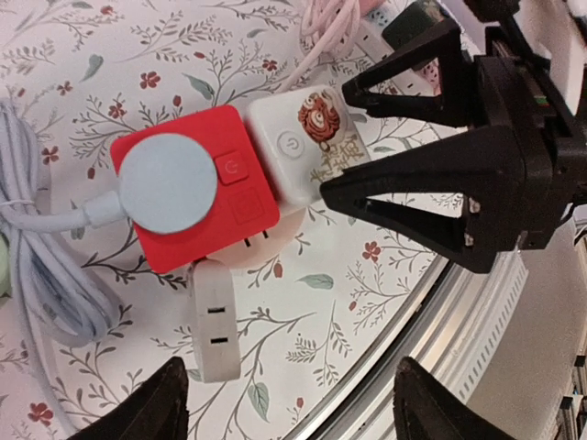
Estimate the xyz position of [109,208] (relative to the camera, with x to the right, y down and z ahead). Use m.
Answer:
(-0.063, -0.003, 0.096)

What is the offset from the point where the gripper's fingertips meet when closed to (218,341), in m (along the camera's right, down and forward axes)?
(-0.029, -0.002, 0.025)

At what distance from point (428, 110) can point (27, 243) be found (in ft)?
0.804

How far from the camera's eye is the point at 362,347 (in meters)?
0.238

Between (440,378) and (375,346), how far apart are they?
100 millimetres

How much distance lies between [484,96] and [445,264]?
22.7cm

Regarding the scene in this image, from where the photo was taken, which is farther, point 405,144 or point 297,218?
point 405,144

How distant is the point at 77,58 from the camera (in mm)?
186

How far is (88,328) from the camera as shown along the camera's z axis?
0.143m

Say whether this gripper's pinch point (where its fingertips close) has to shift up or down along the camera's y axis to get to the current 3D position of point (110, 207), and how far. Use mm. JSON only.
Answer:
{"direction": "up", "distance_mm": 55}

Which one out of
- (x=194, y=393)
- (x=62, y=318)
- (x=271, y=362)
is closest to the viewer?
(x=62, y=318)

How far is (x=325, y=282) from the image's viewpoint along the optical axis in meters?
0.235

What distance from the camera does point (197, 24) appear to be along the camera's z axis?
0.765ft

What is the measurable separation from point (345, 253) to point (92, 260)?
187 mm

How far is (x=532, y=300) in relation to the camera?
0.369 m

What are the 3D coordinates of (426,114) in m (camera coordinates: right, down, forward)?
(0.083, -0.062, 0.173)

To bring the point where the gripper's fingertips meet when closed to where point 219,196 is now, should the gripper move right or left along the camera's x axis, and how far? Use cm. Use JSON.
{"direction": "left", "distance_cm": 2.9}

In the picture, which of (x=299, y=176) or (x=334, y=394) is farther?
(x=334, y=394)

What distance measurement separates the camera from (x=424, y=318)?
10.71 inches

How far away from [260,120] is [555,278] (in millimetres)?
594

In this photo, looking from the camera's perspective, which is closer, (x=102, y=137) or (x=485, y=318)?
(x=102, y=137)

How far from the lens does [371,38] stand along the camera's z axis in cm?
29.5

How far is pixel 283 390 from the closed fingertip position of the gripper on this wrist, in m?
0.136

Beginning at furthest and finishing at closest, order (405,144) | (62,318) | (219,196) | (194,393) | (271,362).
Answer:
(405,144) > (271,362) > (194,393) > (62,318) > (219,196)

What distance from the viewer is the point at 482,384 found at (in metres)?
0.292

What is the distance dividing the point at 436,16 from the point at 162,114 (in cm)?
26.5

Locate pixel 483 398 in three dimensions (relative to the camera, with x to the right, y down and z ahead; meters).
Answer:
(0.238, 0.225, 0.290)
